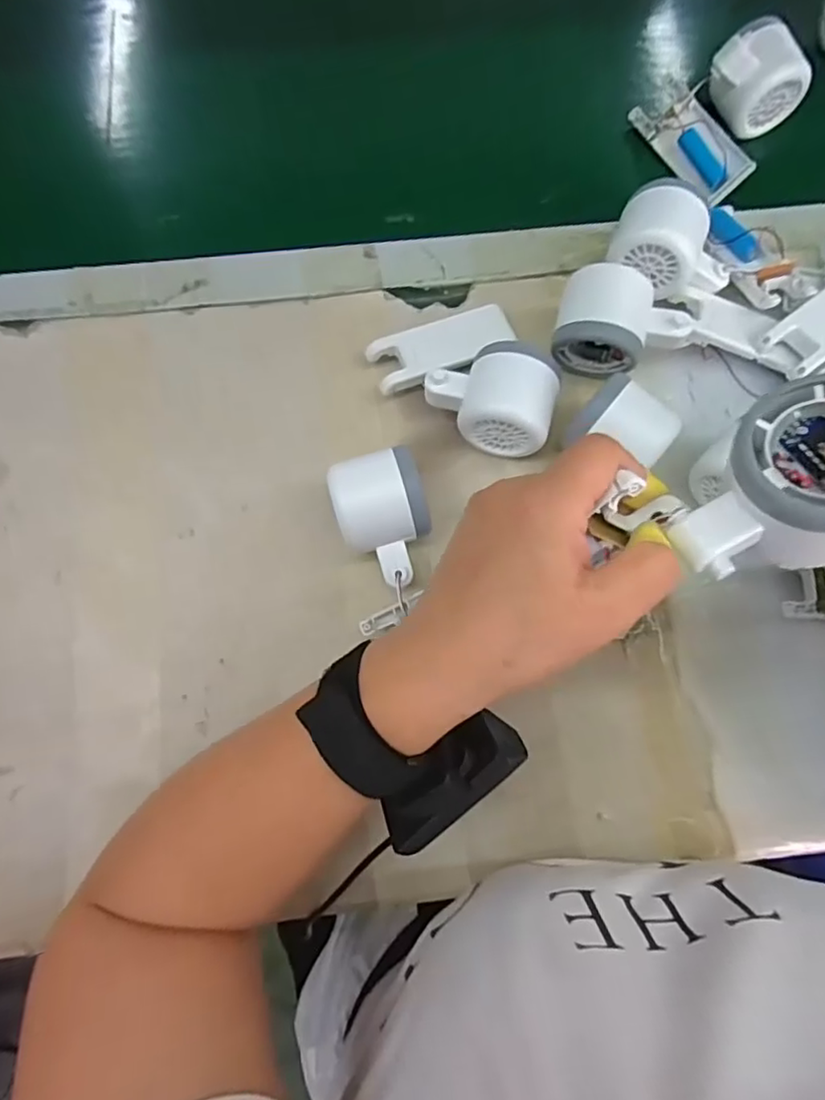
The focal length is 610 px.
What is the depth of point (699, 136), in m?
0.456
